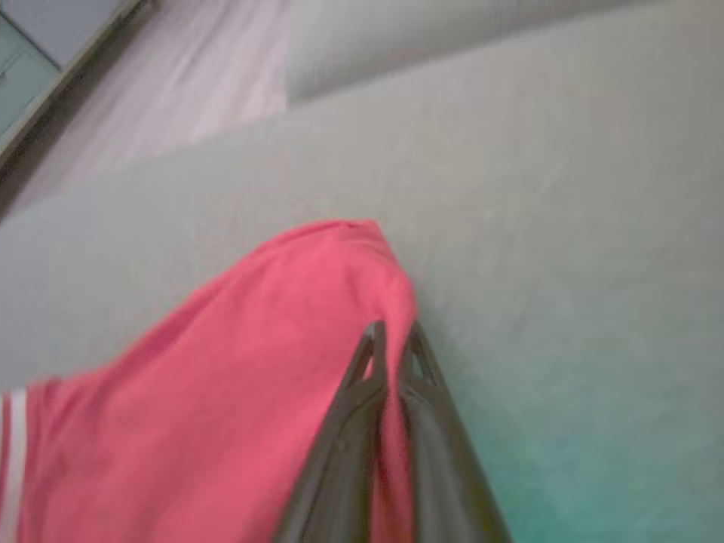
(1) How far does the point at (706, 138) lie from the point of view of this shot (cm)? Digits only.
Solution: 13.9
(2) the depth at the point at (335, 136) (cm)? Digits only.
Solution: 24.4
(3) Does the point at (617, 457) or the point at (74, 338) sit farther from the camera?
Solution: point at (74, 338)
(4) Could you estimate how far the point at (702, 431) is from the camera (cm)? Digits only.
Solution: 9.6
